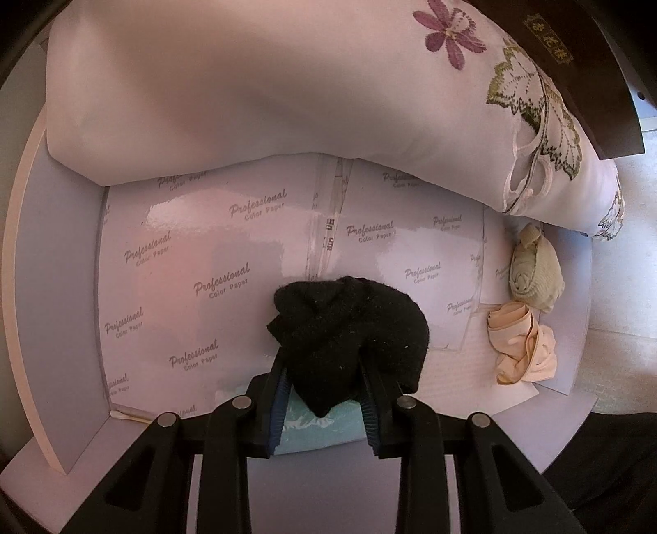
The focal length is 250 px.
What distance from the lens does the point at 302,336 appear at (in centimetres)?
10.5

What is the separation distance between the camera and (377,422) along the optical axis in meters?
0.069

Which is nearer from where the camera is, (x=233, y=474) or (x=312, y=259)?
(x=233, y=474)

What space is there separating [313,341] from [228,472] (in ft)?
0.218

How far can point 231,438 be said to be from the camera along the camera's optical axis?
5.7 centimetres

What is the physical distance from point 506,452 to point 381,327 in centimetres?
7.7

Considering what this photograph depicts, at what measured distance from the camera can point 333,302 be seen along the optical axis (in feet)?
0.374

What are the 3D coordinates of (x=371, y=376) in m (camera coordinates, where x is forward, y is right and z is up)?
(0.092, 0.018, -0.037)

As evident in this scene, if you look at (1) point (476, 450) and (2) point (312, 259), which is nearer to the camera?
(1) point (476, 450)

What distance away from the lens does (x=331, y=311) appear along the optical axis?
0.362ft

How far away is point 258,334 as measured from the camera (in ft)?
0.433

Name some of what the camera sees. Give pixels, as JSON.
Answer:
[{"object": "embroidered pillow", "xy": [246, 90]}, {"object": "green roll", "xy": [534, 273]}, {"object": "paper-lined drawer floor", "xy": [185, 267]}]

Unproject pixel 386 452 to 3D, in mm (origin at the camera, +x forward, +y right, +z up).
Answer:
(62, 18, -51)

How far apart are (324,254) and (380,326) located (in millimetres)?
50

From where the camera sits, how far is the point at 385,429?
0.066 m

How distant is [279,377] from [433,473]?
65 millimetres

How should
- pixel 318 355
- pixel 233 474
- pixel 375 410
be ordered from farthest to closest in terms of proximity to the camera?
1. pixel 318 355
2. pixel 375 410
3. pixel 233 474

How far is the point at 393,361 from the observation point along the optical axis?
109 millimetres
